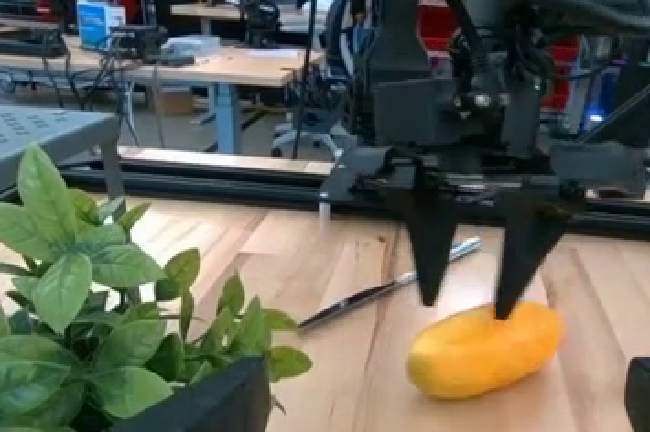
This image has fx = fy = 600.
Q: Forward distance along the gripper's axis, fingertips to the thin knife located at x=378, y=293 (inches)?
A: ~14 in.
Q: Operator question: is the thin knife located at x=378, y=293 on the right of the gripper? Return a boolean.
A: False
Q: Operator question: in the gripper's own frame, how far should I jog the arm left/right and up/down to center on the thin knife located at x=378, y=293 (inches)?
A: Left: 1 in, down: 5 in.
